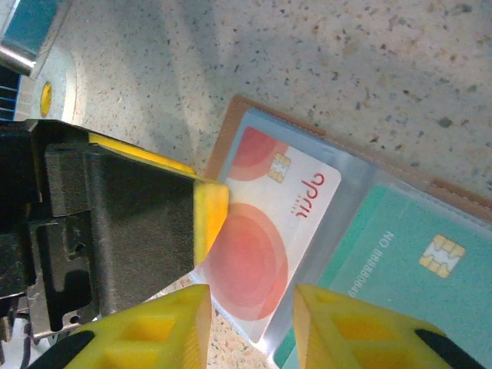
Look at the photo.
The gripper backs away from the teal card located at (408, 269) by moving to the left.
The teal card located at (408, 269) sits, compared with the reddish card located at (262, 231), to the right in the photo.
